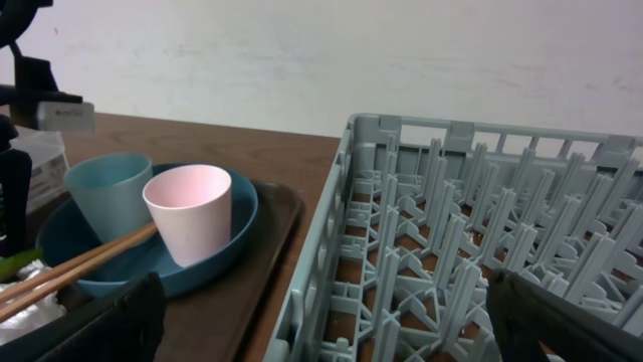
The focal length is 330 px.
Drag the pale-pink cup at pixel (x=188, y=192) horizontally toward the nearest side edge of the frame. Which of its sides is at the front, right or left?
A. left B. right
A. left
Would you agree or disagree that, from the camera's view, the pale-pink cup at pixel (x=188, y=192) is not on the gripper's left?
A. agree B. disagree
B. disagree
